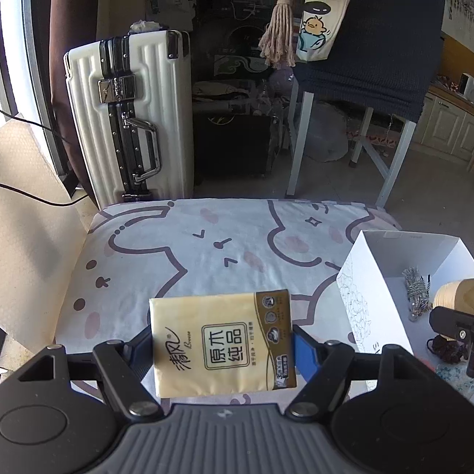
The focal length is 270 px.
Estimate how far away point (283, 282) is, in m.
0.441
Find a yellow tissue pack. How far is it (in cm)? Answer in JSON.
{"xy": [219, 344], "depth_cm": 12.5}
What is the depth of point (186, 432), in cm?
5.3
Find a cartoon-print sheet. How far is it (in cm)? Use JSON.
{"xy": [158, 249], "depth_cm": 48.5}
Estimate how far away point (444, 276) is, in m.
0.423
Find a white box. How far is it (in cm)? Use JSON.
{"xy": [371, 282], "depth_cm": 32.9}
